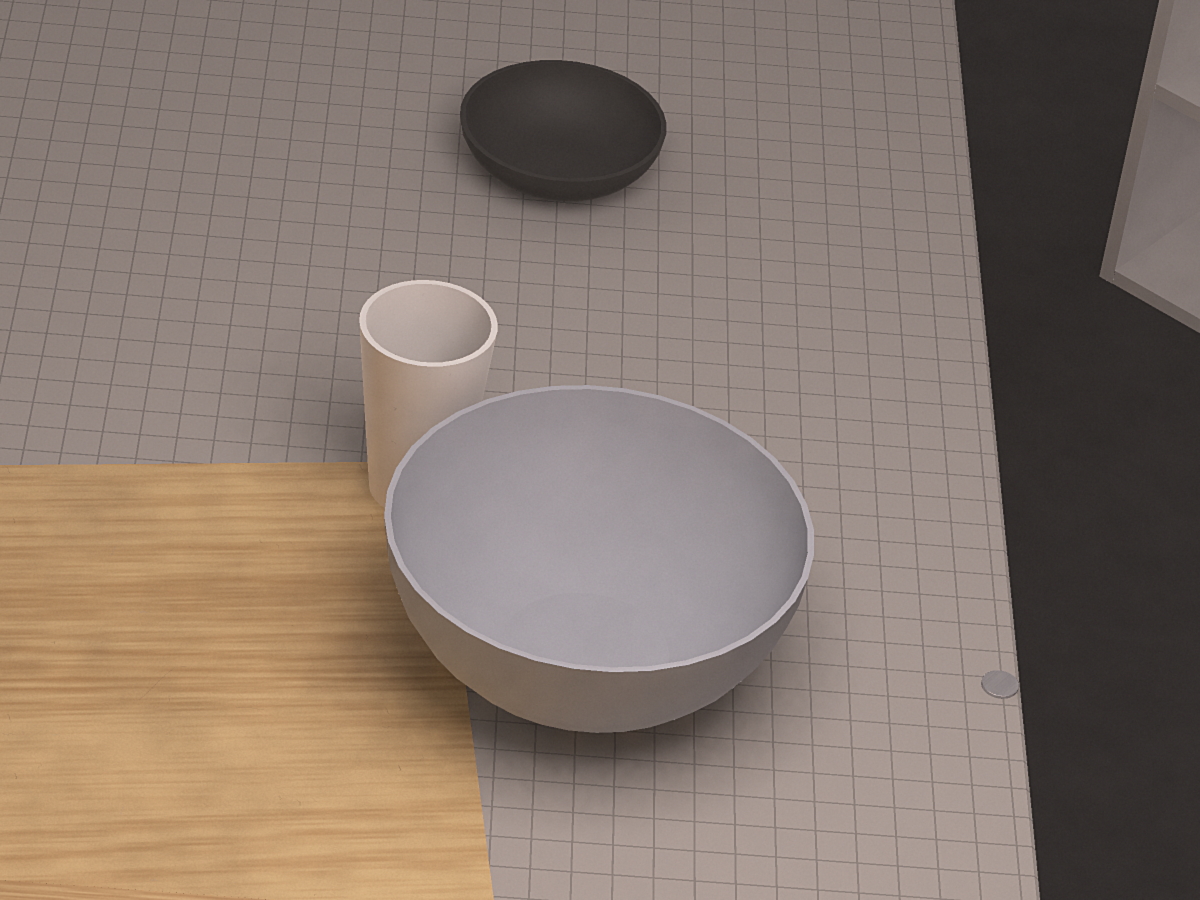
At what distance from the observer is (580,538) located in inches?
75.26

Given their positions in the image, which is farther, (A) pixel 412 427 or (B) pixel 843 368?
(B) pixel 843 368

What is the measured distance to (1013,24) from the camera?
12.052 ft

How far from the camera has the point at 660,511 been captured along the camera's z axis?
190.9 centimetres

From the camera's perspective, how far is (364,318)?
1.887 metres

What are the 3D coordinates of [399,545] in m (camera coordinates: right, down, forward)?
(-0.094, 0.045, 1.834)

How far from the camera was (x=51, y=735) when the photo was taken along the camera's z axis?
1.801 meters

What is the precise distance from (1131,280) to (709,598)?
5.073 feet

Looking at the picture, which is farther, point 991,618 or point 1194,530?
point 1194,530

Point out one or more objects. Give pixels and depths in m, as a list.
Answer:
- coin (1000,684): 1.882 m

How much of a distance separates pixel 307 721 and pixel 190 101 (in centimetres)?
49.5

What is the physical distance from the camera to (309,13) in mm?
2265

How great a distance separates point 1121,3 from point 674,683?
81.93 inches

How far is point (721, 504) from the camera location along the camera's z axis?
1.893 m

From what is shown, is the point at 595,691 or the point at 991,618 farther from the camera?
the point at 991,618

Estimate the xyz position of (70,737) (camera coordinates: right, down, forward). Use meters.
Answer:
(-0.243, 0.132, 1.801)

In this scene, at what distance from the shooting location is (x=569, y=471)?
6.264 feet
